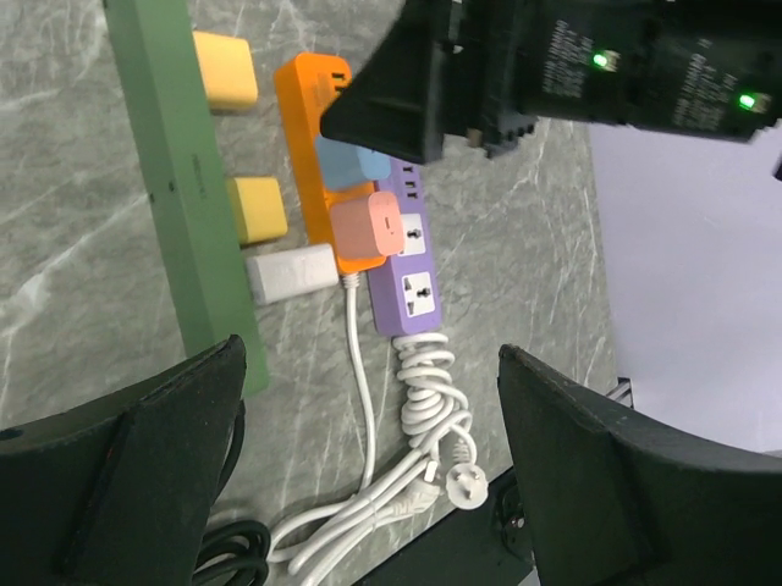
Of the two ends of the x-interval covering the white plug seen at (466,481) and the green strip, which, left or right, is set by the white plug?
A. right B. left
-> A
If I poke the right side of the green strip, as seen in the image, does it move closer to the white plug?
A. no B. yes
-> A
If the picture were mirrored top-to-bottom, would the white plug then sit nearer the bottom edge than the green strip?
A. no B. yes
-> A
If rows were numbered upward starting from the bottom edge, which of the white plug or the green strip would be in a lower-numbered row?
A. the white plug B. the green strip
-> A
